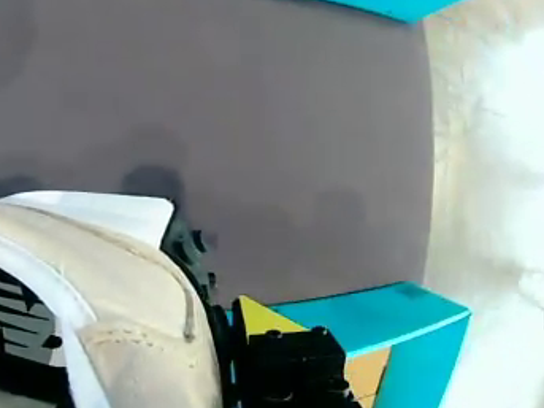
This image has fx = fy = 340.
From where this photo was taken, how far away is the spot at pixel (x=490, y=113)?
=> 170.3cm
Estimate the distance that separates the spot at pixel (x=254, y=299) and the spot at pixel (x=29, y=135).
=> 33.5cm
how far away is the spot at pixel (x=29, y=135) from the camera in this shot
=> 29.3cm
